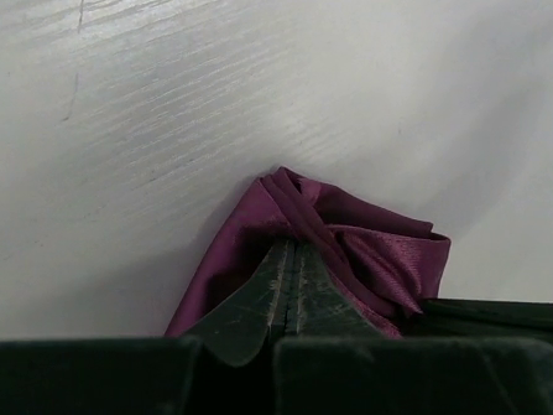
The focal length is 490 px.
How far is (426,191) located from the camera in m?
0.200

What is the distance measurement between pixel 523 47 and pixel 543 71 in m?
0.022

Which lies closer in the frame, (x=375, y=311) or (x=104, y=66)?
(x=104, y=66)

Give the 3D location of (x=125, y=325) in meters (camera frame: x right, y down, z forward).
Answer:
(-0.043, 0.034, 0.144)

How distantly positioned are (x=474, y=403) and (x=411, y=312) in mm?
124

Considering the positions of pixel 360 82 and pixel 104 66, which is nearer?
pixel 104 66

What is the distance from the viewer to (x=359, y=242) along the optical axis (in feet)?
0.499

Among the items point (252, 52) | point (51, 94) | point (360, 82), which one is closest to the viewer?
point (51, 94)

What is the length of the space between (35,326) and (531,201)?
231 mm

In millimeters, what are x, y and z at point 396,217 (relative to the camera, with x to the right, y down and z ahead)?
(44, 4, 174)

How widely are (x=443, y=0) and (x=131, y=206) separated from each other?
0.139 m

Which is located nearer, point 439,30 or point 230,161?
point 230,161

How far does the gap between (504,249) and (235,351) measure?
0.212 meters

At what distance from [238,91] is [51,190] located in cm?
5.8

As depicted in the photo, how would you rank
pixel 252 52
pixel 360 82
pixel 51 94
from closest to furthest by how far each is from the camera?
pixel 51 94 < pixel 252 52 < pixel 360 82

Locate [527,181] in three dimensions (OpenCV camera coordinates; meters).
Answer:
(0.130, -0.013, 0.241)

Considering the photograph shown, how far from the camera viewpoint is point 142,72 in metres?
0.131

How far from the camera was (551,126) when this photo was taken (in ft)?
0.792

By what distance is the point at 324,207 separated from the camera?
0.161 metres

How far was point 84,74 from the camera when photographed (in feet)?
0.406

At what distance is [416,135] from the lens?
0.190m

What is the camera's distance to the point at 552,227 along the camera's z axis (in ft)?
0.867

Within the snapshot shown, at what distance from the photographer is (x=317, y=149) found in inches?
6.53
